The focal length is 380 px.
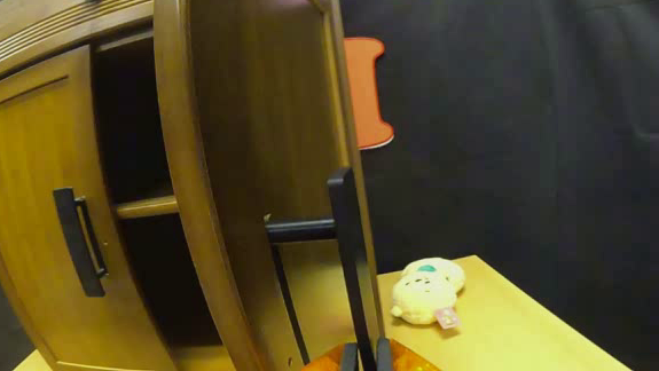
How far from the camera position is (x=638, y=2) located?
521 mm

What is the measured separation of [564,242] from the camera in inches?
36.86

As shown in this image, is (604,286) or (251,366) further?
(604,286)

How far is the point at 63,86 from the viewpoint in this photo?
338mm

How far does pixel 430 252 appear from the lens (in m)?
1.04

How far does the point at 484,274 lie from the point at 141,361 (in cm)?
83.7

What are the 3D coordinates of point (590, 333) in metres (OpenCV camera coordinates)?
(0.779, 0.516, 0.811)

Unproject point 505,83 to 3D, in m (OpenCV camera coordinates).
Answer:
(0.499, -0.336, 0.919)

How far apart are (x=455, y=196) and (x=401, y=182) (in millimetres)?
165

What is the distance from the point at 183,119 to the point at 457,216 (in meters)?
1.00

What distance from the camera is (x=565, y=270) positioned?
93.5cm

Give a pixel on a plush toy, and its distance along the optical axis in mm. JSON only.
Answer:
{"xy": [426, 293], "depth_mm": 713}

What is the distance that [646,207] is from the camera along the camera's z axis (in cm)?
62.9

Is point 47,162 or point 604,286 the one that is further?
point 604,286

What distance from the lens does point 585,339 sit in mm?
483

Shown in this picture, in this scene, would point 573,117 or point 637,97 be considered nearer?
point 637,97

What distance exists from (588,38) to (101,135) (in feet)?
3.58

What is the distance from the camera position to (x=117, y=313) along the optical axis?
0.40m
